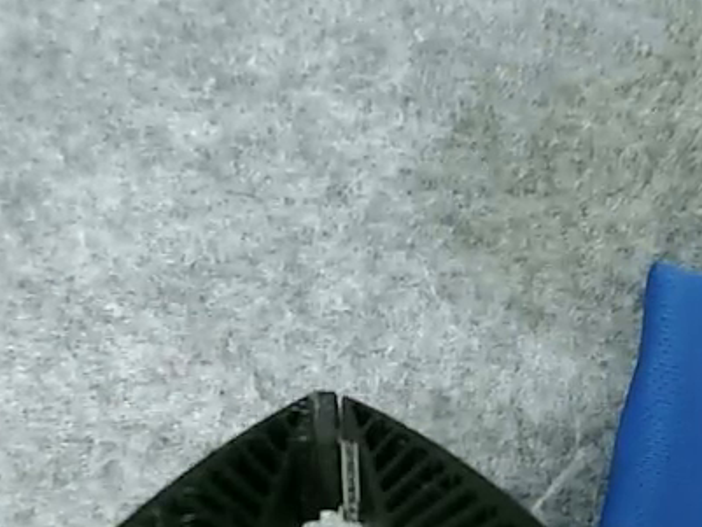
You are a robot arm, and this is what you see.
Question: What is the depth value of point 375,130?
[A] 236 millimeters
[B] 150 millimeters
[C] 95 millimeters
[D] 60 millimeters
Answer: [B] 150 millimeters

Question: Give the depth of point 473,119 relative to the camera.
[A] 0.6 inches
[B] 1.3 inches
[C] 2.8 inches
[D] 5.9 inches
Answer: [D] 5.9 inches

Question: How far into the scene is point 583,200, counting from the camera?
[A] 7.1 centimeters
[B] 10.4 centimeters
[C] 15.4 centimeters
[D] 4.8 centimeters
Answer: [C] 15.4 centimeters

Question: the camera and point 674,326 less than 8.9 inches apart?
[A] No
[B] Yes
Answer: [B] Yes

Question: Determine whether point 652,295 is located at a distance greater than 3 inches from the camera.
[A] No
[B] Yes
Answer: [B] Yes

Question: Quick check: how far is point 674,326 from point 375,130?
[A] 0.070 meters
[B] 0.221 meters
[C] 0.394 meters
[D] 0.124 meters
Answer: [A] 0.070 meters

